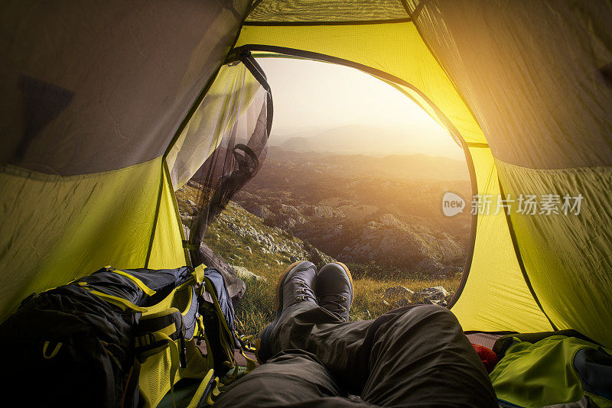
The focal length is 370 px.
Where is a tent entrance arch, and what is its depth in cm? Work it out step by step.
Location: (407, 93)
Edges: (244, 45), (476, 212)
Size in the image = √((476 - 244)² + (212 - 45)²) = 286 px
True size ≈ 78.0 cm
Distance from the camera = focal length × true size / size in the image = 370 × 78.0 / 286 = 100.9 cm
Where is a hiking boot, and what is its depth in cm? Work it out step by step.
Location: (287, 298)
Edges: (257, 359), (309, 262)
Size in the image = √((309 - 257)² + (359 - 262)²) = 110 px
True size ≈ 30.4 cm
Distance from the camera = focal length × true size / size in the image = 370 × 30.4 / 110 = 102.3 cm
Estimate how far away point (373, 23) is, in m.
0.943
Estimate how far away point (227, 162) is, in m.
1.087
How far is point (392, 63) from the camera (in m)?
0.973
